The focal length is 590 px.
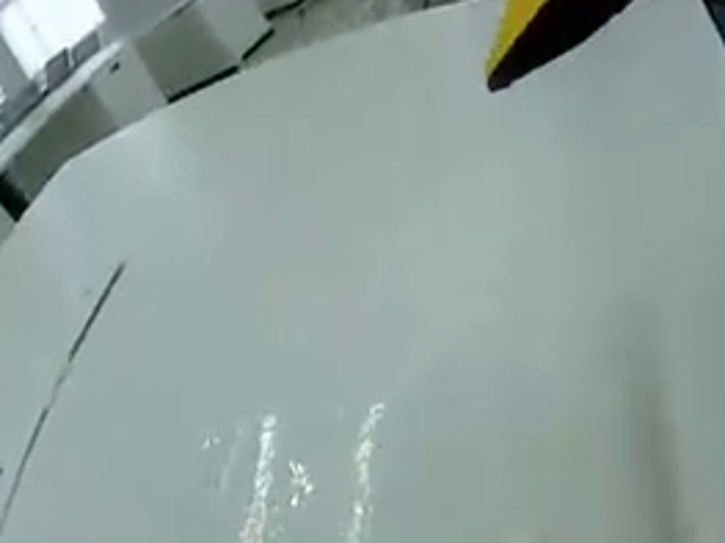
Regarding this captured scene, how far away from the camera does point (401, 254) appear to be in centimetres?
37.8

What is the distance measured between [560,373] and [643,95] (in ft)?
0.873

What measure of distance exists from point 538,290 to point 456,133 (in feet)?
0.667

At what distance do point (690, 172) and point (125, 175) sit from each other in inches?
30.49

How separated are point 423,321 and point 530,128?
0.193m

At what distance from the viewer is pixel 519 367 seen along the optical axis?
27.2 cm

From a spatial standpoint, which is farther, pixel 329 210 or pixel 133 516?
pixel 329 210

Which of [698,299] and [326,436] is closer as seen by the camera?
[698,299]

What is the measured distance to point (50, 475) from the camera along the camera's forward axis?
1.345ft

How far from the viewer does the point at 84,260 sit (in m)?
0.681

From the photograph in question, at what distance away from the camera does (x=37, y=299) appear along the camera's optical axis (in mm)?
692

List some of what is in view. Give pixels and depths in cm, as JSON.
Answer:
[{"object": "long white table", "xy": [456, 271], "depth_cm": 34.2}]

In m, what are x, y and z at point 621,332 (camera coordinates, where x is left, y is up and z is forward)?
(-0.123, -0.027, 0.259)

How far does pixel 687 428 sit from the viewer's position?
8.23 inches

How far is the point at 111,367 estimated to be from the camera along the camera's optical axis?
462 mm

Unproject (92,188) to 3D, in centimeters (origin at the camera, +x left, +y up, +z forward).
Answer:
(46.0, 15.3, 90.5)

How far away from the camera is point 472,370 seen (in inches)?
11.18

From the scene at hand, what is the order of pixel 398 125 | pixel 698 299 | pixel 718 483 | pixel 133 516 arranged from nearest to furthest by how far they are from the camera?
pixel 718 483 < pixel 698 299 < pixel 133 516 < pixel 398 125
